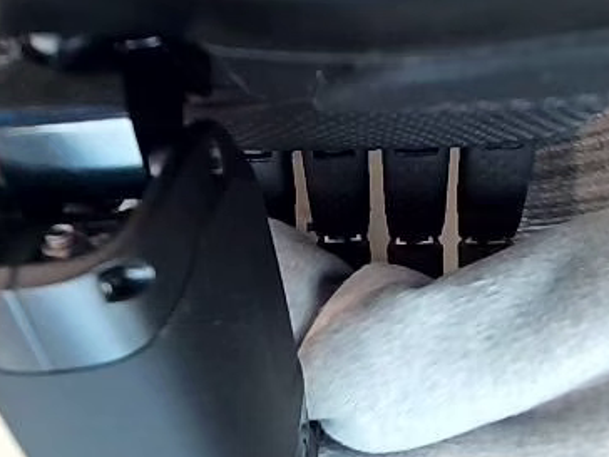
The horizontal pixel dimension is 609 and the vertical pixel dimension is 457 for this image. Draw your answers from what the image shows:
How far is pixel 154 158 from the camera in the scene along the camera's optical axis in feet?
0.175

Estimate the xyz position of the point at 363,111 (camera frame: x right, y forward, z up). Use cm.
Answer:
(0.7, 6.1, 1.4)

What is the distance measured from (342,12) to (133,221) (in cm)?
2.7

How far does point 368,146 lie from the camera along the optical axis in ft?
0.262

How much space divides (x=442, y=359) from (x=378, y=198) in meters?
0.065

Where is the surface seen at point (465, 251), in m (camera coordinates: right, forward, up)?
(0.040, 0.122, -0.006)

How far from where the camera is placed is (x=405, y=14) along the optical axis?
0.047 metres

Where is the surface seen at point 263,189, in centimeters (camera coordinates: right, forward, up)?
(-0.9, 11.5, 0.8)

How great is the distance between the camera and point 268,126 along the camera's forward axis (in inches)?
2.94

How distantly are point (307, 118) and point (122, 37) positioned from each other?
0.025 m

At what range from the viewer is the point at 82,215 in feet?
0.181

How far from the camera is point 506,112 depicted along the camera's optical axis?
0.060 meters

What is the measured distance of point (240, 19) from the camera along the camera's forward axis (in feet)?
0.163

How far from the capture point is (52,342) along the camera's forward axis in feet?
0.149

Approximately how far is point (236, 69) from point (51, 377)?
35 mm

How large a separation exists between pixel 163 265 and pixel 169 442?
2.1 cm

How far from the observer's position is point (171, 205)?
0.166 feet

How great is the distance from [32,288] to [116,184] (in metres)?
0.015
